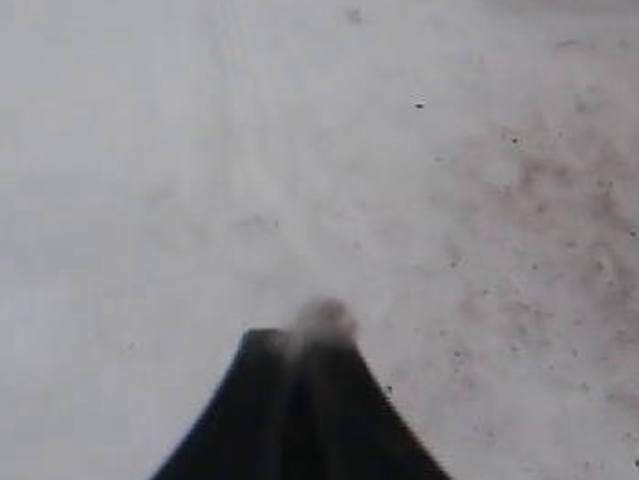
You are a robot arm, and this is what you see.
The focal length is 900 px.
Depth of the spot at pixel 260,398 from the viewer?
Looks like 3.8 inches.
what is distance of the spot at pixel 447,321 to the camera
About 11.5 inches from the camera.
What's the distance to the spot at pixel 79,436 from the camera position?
Its depth is about 9.7 inches.
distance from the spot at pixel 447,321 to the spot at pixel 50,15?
~7.4 inches
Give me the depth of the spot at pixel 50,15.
Close to 13.4 inches.
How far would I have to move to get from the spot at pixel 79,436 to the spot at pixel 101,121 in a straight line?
approx 4.5 inches
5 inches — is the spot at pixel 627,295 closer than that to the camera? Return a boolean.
false
